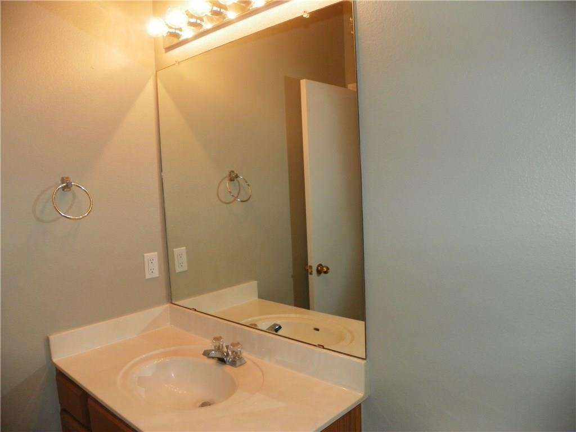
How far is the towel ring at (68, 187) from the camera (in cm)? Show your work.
Endpoints: (54, 189), (90, 212)
True span ≈ 17.0 cm
Apparent span = √((90 - 54)² + (212 - 189)²) = 43 px
Focal length ≈ 430 px
Distance = focal length × true span / apparent span = 430 × 17.0 / 43 = 170.0 cm
